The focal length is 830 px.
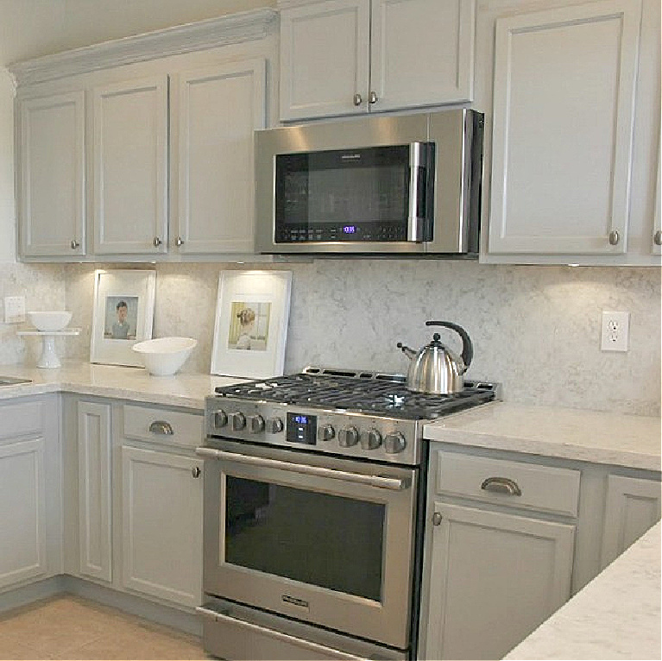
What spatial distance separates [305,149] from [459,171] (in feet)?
1.99

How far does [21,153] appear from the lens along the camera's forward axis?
400 cm

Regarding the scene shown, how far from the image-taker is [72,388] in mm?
3355

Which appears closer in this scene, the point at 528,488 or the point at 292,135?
the point at 528,488

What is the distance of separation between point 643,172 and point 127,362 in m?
2.51

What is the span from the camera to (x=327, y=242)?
2.93 metres

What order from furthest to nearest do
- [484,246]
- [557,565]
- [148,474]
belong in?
1. [148,474]
2. [484,246]
3. [557,565]

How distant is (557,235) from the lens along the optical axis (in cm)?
255

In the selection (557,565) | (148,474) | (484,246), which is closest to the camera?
(557,565)

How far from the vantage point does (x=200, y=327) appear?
380 centimetres

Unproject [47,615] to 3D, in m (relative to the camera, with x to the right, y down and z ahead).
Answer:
(-1.14, 1.15, 3.35)

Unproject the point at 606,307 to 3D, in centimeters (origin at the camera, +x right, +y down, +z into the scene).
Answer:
(93, -8, 281)

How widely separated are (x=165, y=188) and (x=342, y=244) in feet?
3.21

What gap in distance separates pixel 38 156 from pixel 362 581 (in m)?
2.57

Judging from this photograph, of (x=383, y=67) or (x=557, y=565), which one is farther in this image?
(x=383, y=67)

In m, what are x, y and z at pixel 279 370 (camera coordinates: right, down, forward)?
(-0.22, 0.17, 3.46)

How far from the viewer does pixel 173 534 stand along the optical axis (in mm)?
3115

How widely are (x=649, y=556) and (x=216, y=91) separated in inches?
99.5

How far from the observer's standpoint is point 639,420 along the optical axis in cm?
266

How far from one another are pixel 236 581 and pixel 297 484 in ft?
1.51

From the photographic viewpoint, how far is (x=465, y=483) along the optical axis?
2418 millimetres

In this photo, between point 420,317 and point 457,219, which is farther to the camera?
point 420,317

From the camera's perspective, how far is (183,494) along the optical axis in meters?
3.08
